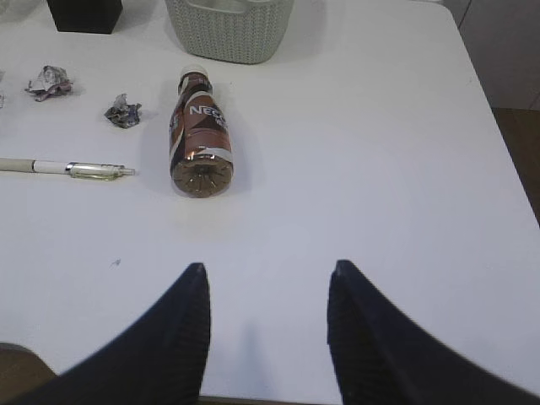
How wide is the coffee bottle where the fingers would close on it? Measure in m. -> 0.054 metres
